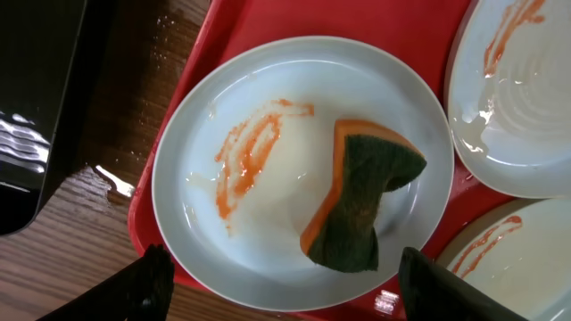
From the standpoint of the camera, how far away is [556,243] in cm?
24.9

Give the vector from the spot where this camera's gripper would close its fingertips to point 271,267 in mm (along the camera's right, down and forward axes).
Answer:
(-10, 46, 122)

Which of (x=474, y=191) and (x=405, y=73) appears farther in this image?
(x=474, y=191)

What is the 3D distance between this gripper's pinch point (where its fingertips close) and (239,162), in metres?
0.10

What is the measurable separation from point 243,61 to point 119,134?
86 mm

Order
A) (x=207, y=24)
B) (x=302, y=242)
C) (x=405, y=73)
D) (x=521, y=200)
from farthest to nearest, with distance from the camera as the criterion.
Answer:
1. (x=521, y=200)
2. (x=302, y=242)
3. (x=405, y=73)
4. (x=207, y=24)

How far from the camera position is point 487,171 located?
0.661ft

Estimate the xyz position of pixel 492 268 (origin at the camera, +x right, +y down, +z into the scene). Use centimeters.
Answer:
(18.2, 9.4, 25.1)

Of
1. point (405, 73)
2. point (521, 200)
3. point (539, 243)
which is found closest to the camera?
point (405, 73)

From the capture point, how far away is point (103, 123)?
6.59 inches

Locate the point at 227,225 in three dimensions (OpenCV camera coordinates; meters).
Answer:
(-0.040, 0.044, 0.199)

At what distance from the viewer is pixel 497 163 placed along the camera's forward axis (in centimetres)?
20.5

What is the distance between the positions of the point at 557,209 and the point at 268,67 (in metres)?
0.26

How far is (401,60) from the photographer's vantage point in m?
0.17

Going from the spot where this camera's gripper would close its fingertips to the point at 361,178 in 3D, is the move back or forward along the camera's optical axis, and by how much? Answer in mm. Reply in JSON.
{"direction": "forward", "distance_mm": 66}

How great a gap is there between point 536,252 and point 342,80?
238 mm

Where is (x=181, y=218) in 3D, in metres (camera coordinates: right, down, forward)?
(-0.067, 0.036, 0.186)

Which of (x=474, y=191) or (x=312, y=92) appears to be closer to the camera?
(x=312, y=92)

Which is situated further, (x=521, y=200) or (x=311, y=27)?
(x=521, y=200)

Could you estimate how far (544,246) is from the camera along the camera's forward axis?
24.9 cm

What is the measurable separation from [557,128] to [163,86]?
265mm

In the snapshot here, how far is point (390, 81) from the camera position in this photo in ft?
0.58

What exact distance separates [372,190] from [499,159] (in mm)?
112

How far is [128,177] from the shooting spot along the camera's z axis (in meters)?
0.18

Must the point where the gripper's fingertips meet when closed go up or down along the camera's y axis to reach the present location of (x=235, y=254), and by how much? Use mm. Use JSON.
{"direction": "down", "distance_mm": 34}

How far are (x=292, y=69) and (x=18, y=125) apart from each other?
6.11 inches

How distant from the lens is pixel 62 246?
19.4 cm
